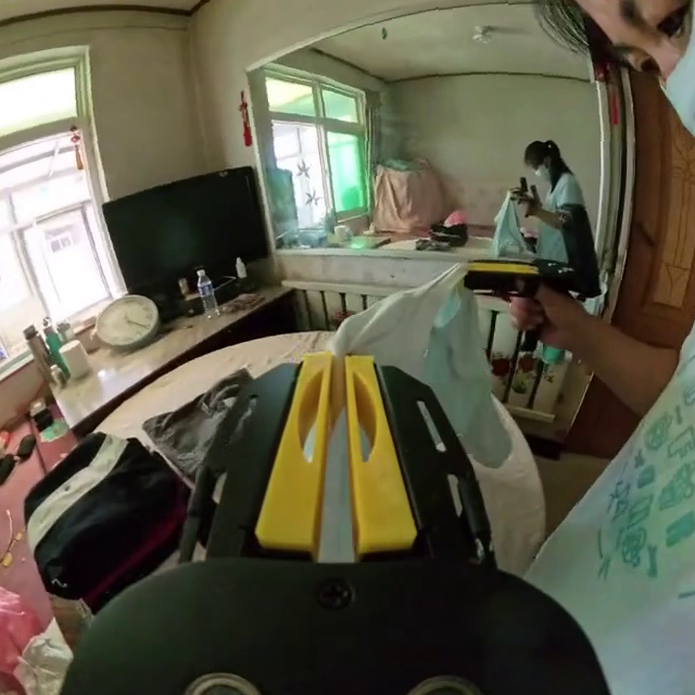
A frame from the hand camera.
What's the range from the camera to the spot at pixel (x=494, y=124)?
Answer:
about 2.87 metres
What's the range from the camera to the spot at pixel (x=273, y=180)?
Answer:
about 1.60 metres
What's the range from the camera to the spot at pixel (x=308, y=125)?
Answer:
about 2.47 metres
What's the range from the camera to the spot at pixel (x=386, y=85)?
Answer:
about 3.15 metres
What's the range from the camera to the spot at pixel (x=96, y=301)?
Answer:
about 1.42 metres
What's the range from the camera to the spot at pixel (x=378, y=185)?
Answer:
about 3.29 metres
